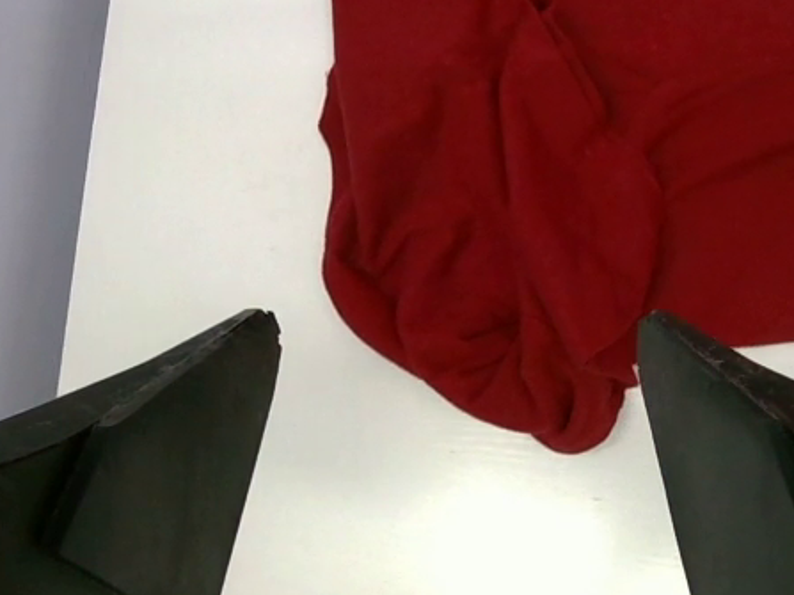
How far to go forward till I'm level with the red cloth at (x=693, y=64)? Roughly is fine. 0.21 m
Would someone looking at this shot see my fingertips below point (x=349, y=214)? yes
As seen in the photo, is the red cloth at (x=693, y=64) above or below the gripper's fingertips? above
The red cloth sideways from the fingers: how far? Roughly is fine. right: 0.12 m
